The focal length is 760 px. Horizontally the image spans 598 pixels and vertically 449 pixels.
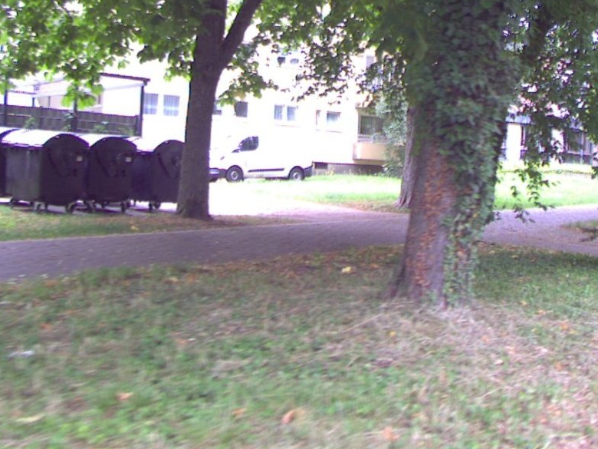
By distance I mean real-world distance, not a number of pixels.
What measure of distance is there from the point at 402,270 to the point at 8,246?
5286 millimetres

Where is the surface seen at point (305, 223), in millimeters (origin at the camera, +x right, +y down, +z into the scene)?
(122, -23, 13572)

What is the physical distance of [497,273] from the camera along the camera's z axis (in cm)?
843

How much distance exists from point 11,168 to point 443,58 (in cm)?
1039

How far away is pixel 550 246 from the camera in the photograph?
39.2 ft

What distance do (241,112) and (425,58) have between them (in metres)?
29.5

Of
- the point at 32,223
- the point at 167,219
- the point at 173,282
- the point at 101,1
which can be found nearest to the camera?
the point at 173,282

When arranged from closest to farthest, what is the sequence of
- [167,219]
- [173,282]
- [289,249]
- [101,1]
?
[173,282], [289,249], [167,219], [101,1]

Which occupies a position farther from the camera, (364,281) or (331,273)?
(331,273)

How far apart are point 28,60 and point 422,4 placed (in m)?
8.93

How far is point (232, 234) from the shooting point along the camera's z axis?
11.5 m

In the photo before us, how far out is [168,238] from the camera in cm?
1064

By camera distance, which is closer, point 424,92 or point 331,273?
point 424,92

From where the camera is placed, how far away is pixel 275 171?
29989mm

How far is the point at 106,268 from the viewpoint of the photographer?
7.42 meters

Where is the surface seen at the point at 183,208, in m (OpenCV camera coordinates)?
(-1.98, -0.27, 13.08)

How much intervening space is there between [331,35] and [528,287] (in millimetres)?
4246

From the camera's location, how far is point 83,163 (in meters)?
13.9

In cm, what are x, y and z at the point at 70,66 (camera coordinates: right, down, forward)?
(-417, -277, 1370)

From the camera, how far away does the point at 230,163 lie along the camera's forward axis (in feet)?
94.2

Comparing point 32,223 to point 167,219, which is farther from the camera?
point 167,219

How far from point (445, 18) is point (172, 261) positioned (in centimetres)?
415

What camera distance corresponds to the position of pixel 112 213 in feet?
46.8
